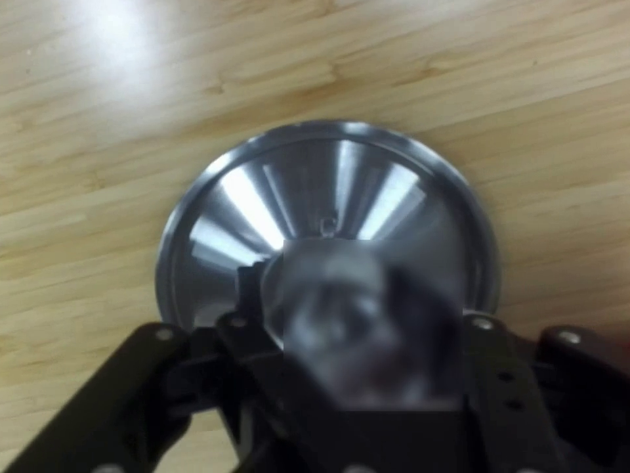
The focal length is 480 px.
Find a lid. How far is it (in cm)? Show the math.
Pixel: (313, 198)
Edge pixels: (163, 230), (482, 210)
Span in pixels = √((482 - 163)² + (230 - 210)²) = 320 px
Real span ≈ 11.1 cm
Distance = focal length · real span / span in pixels = 480 · 11.1 / 320 = 16.6 cm
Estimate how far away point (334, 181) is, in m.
0.162
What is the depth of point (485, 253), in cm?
16.6
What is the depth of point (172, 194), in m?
0.181
